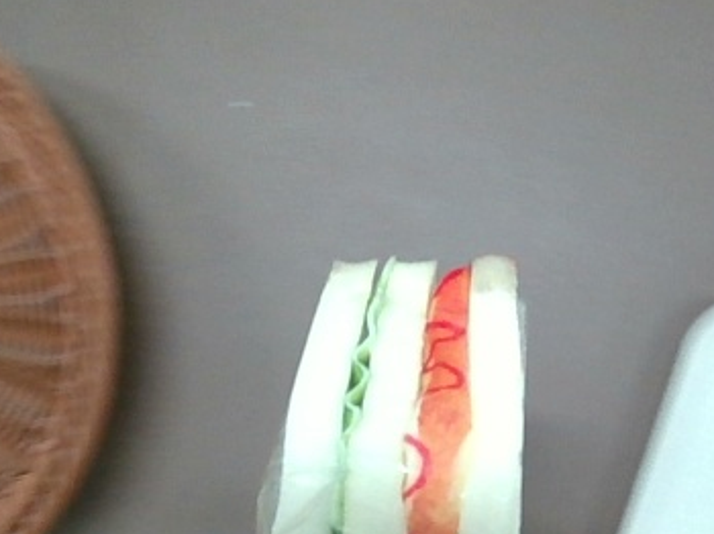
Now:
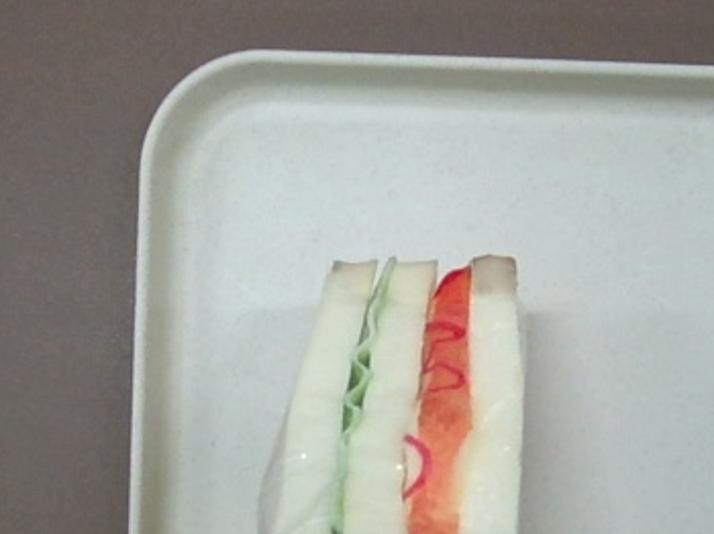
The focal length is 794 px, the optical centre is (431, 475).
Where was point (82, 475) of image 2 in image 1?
[583, 503]
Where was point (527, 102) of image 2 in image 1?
out of view
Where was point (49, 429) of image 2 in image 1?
[573, 471]
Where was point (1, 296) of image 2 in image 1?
[567, 386]
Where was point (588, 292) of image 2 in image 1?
out of view
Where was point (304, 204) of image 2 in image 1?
out of view
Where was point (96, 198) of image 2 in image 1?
[641, 345]
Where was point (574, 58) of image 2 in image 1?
out of view
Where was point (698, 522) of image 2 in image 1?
out of view
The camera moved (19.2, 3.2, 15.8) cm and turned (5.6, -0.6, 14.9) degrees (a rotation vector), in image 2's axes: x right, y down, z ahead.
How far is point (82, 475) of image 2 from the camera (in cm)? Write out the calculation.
Same point in image 1: (583, 503)
Lens distortion: small
Corrected for the turn = (583, 503) rotated by (-5.6, 0.6, -14.9) degrees = (605, 539)
Parallax in x = 605 - 82 = 523 px
Pixels from centre = 605 - 431 = 174 px
Depth = (focal length * move right - pixels from centre * move ahead) / parallax = (794 * 19.2 - 174 * 15.8) / 523 = (15244.8 - 2749.2) / 523 = 12495.6 / 523 = 23.9 cm
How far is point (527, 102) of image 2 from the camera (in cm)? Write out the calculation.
Same point in image 1: out of view, so can't triangulate
Estimated depth: about 22.9 cm
